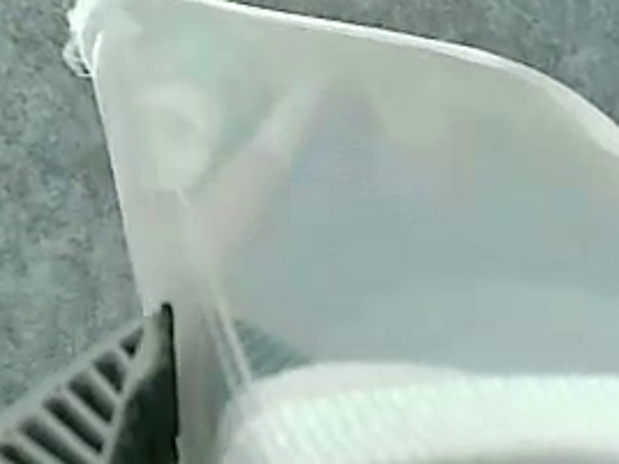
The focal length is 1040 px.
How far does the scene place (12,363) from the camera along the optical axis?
26.0cm

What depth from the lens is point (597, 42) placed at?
355 mm

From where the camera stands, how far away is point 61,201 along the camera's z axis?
273mm

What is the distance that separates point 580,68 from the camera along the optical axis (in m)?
0.35

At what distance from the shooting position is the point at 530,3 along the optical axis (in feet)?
1.14

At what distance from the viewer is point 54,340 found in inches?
10.41

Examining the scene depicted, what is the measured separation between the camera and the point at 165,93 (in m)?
0.26

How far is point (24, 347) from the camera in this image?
26.2cm
